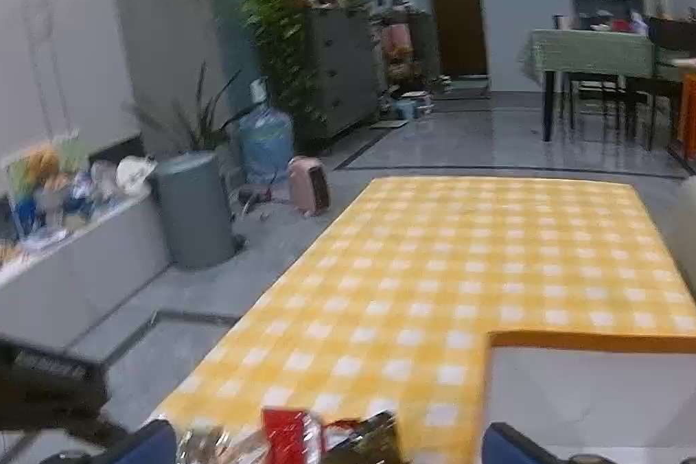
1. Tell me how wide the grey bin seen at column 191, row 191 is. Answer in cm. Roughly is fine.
The true width of the grey bin seen at column 191, row 191 is 25 cm.
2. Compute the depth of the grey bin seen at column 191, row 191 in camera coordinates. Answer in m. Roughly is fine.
Looking through the camera, the grey bin seen at column 191, row 191 is about 1.72 m away.
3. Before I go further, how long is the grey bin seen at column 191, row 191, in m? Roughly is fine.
Lengthwise, the grey bin seen at column 191, row 191 comes in at around 0.42 m.
